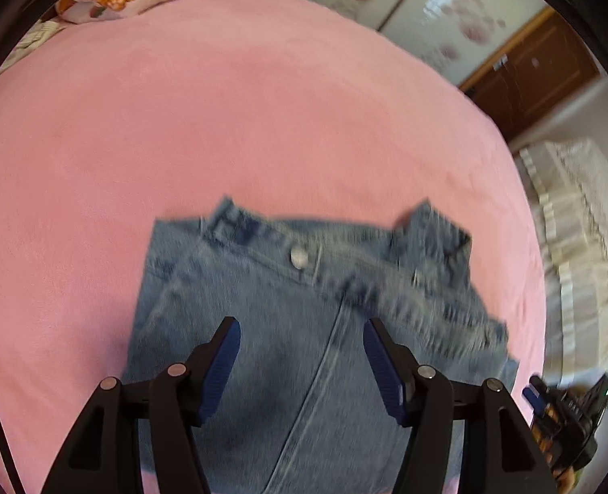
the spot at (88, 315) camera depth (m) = 0.144
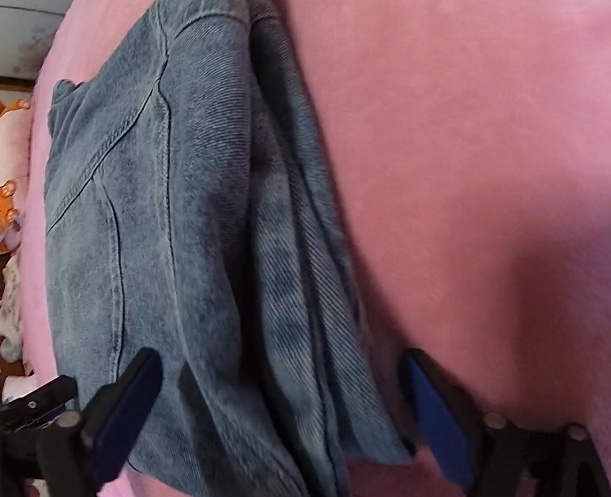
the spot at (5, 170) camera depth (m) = 0.802
